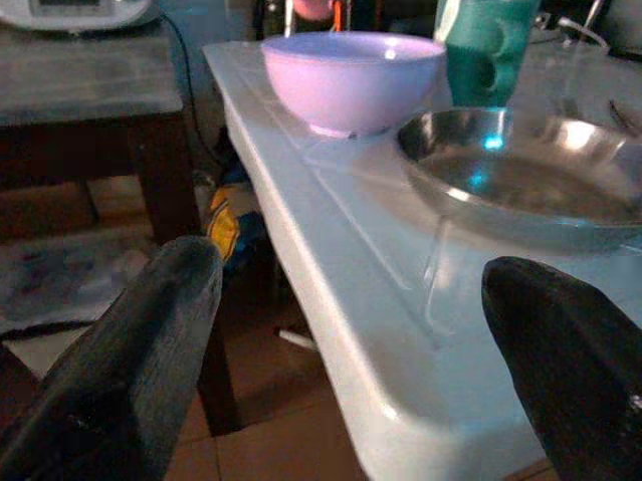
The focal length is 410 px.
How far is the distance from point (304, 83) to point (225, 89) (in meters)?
0.200

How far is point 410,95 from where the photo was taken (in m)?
0.285

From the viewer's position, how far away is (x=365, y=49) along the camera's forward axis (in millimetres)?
372

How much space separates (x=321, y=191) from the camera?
245mm

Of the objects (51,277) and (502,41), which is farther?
(51,277)

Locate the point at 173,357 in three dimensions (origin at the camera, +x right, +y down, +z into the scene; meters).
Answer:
(-0.026, 0.020, 0.072)

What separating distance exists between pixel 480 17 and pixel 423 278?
0.811ft

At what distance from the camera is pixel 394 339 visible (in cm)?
14.6

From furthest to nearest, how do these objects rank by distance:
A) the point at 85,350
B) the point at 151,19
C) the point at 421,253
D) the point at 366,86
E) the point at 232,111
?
the point at 151,19 → the point at 232,111 → the point at 366,86 → the point at 421,253 → the point at 85,350

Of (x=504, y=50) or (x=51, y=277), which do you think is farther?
(x=51, y=277)

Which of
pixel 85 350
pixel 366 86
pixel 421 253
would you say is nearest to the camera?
pixel 85 350

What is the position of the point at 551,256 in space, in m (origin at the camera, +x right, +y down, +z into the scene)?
(0.109, 0.008, 0.193)

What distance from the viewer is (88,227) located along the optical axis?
0.965 m

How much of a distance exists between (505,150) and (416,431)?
0.743 feet

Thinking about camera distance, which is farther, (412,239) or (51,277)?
(51,277)

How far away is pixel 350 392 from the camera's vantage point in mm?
153

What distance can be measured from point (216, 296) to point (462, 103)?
1.065ft

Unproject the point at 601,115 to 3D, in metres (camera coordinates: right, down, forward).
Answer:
(0.267, -0.119, 0.385)

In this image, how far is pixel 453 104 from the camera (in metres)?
0.363

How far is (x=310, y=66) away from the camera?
27.1 centimetres

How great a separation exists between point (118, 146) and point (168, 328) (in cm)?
44.2

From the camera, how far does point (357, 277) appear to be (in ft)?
0.581

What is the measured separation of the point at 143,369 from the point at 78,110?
432 millimetres
